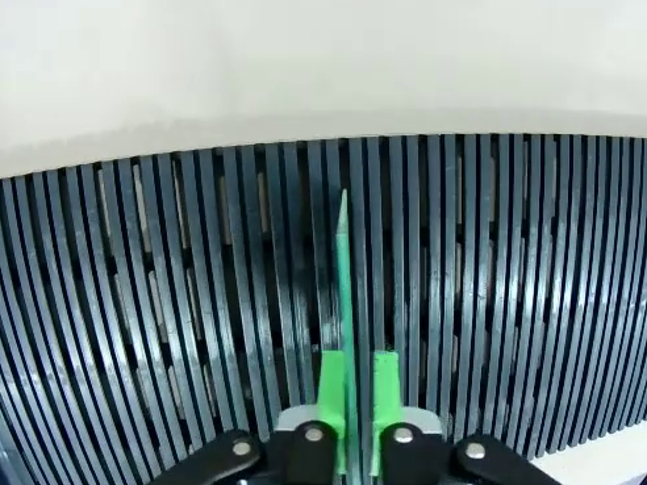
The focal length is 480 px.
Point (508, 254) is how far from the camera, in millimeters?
201 mm

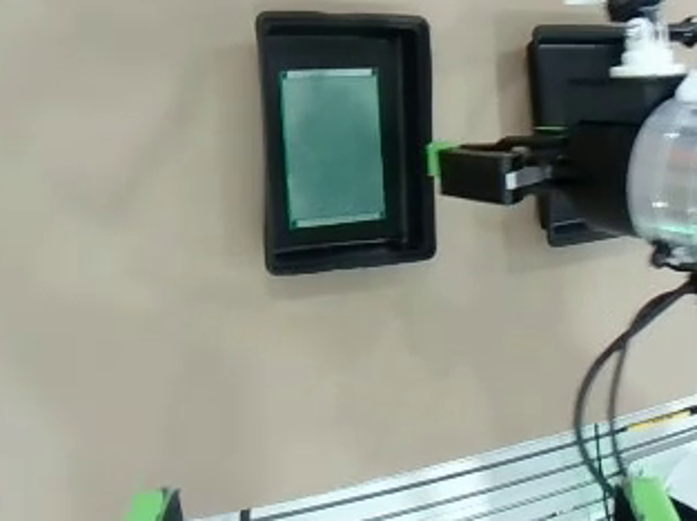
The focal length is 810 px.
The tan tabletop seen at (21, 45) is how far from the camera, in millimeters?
516 mm

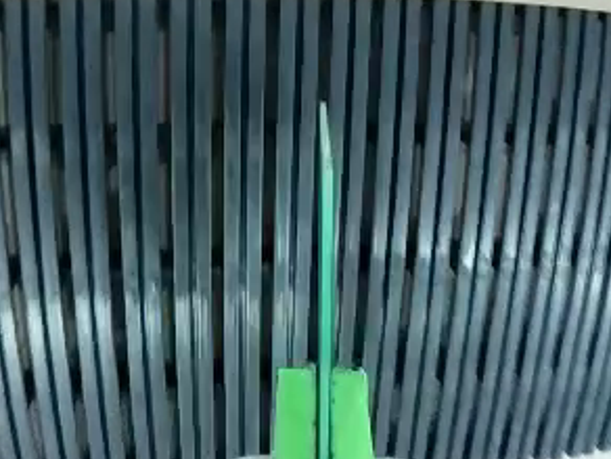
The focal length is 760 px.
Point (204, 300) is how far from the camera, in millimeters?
239 mm

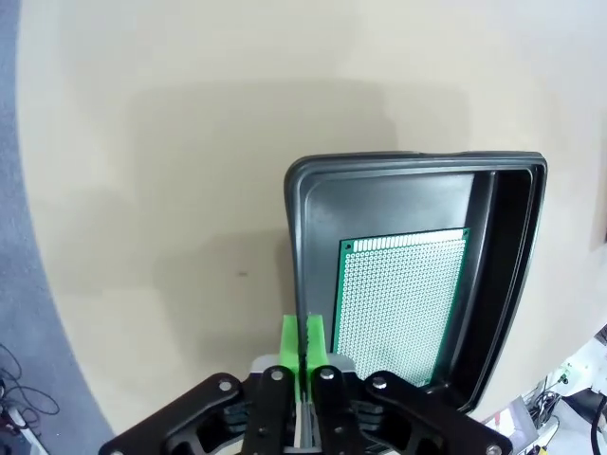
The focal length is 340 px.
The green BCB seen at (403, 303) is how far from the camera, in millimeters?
169 mm

